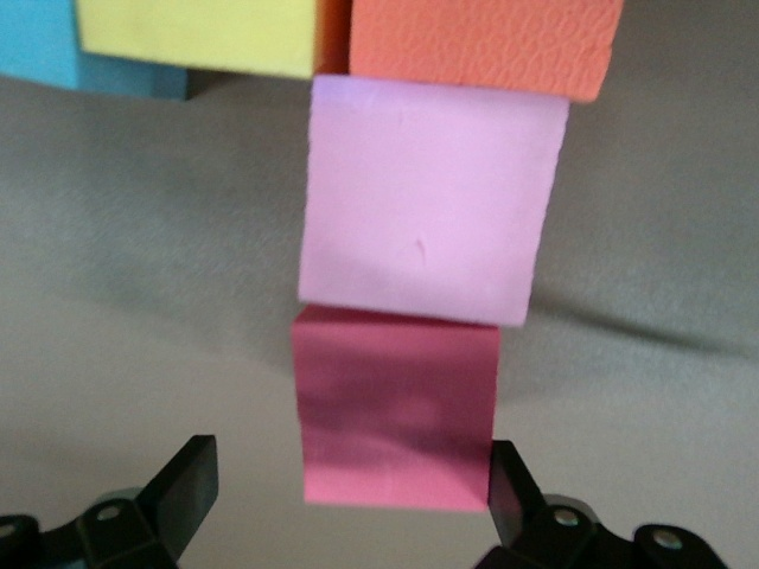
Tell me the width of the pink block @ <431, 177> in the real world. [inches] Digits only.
2.4
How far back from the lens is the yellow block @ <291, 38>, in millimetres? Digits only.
108
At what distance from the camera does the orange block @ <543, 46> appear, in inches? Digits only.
4.0
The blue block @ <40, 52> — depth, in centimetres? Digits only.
11.6
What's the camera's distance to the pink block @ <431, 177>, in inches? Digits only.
4.6
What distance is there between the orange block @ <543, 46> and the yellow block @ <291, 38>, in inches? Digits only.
2.3
